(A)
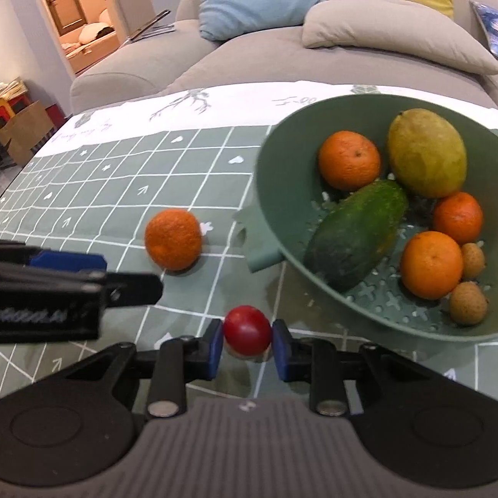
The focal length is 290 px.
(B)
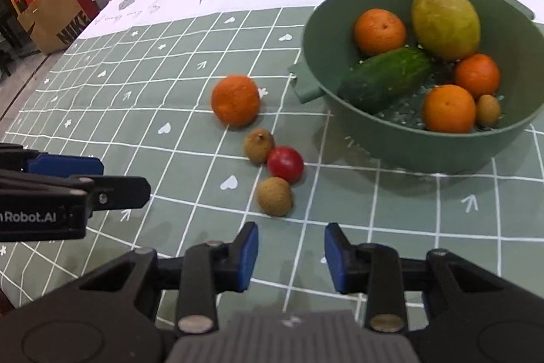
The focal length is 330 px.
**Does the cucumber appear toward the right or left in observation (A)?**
right

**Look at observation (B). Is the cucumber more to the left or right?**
right

